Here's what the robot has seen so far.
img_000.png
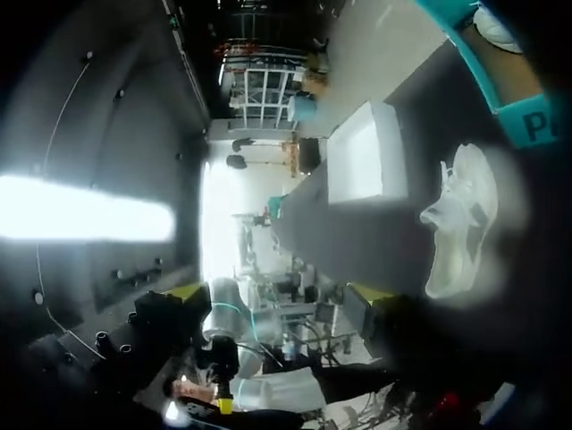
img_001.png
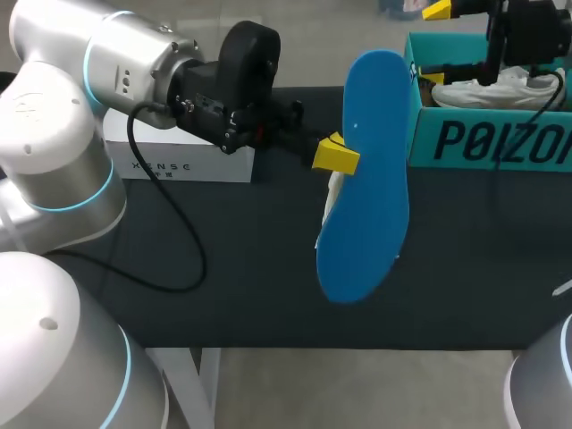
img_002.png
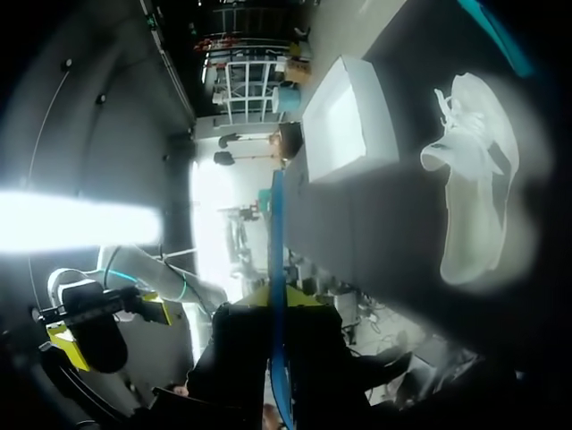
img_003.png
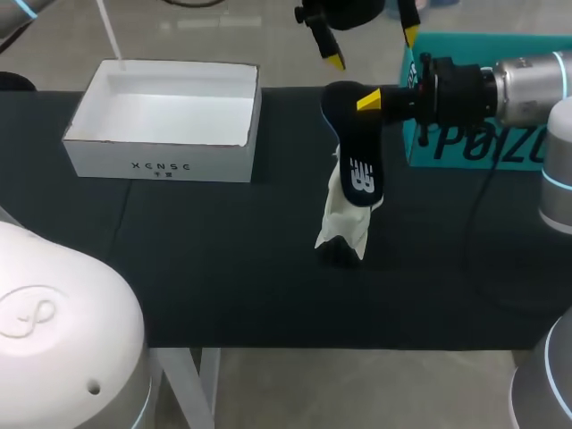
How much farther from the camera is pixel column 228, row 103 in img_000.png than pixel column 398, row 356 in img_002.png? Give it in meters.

3.27

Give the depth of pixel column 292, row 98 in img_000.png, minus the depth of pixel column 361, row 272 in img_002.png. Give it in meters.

2.69

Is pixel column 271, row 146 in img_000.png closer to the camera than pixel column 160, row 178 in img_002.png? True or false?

False.

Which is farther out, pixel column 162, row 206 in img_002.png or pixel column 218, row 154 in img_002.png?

pixel column 218, row 154 in img_002.png

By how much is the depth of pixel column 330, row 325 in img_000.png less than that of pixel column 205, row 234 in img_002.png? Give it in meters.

2.51

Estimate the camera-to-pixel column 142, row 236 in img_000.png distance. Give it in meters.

2.82

